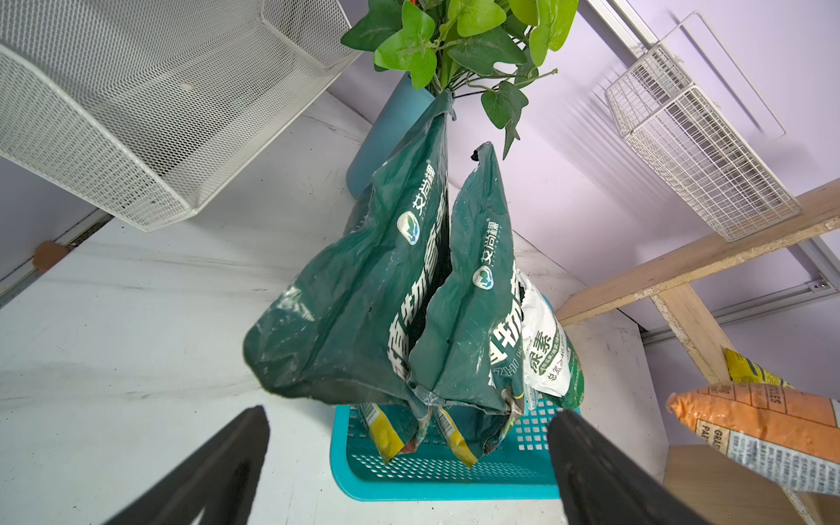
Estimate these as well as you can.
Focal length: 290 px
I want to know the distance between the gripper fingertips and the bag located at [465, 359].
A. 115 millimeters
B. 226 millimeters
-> A
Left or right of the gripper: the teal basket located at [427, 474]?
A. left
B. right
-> B
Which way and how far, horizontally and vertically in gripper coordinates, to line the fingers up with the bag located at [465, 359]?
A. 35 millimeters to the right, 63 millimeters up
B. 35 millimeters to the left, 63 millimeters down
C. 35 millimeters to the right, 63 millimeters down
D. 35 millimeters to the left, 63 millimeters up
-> C
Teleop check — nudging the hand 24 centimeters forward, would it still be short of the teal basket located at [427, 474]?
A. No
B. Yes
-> A
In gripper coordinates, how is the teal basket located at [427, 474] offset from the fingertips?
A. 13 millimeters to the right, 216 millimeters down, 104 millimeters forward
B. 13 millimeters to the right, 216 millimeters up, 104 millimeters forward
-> A
